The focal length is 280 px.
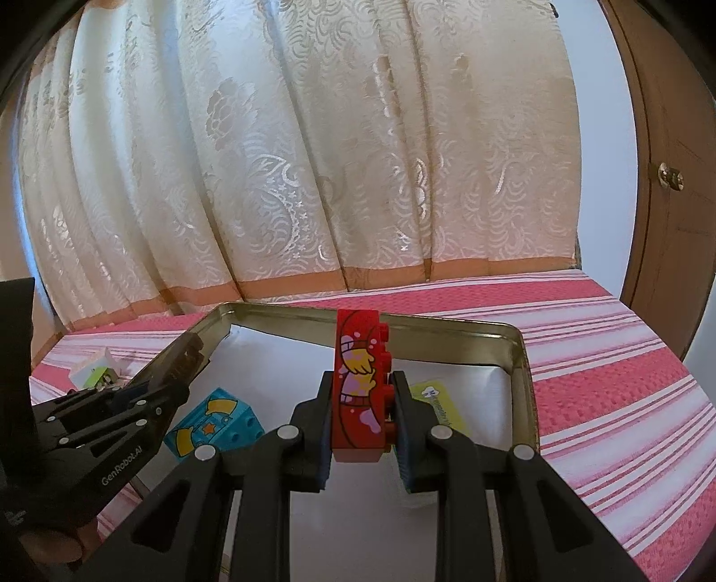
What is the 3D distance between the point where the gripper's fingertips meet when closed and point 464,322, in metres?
0.103

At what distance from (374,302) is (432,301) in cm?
7.1

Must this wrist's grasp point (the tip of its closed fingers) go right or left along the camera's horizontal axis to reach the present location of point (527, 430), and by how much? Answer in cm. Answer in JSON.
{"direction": "right", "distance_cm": 9.0}

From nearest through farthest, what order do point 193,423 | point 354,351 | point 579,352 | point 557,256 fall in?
1. point 354,351
2. point 193,423
3. point 579,352
4. point 557,256

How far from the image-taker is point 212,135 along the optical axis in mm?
257

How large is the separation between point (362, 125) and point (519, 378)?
28.8cm

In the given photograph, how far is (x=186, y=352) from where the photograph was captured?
182mm

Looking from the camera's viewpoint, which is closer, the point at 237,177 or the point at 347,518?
the point at 347,518

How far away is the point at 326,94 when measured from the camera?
247mm

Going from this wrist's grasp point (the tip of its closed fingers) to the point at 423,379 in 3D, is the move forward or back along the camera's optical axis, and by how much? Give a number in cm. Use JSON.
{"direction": "forward", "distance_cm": 8.2}

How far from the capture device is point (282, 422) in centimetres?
19.0

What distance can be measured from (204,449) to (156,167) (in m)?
0.368

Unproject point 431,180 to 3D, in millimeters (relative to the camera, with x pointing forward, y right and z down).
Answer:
(286, 81, -148)

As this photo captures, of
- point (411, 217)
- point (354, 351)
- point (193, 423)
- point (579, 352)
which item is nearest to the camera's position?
point (354, 351)

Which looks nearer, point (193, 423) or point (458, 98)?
point (193, 423)

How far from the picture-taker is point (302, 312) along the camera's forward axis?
0.818ft

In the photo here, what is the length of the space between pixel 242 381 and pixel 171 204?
25.7 centimetres

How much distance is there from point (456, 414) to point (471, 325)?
74 mm

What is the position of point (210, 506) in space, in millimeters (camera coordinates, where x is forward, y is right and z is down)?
(47, -37, 49)

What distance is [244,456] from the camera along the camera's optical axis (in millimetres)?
69

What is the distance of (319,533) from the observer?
4.50 inches

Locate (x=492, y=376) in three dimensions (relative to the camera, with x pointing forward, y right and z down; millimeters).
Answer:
(195, 103, 54)

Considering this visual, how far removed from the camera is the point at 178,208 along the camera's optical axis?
11.42 inches

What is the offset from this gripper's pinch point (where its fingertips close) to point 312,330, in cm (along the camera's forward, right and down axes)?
(12.6, -4.7, -1.6)

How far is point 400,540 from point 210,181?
0.410 m

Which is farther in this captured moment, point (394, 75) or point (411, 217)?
point (411, 217)

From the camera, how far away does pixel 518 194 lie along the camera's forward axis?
28.9 centimetres
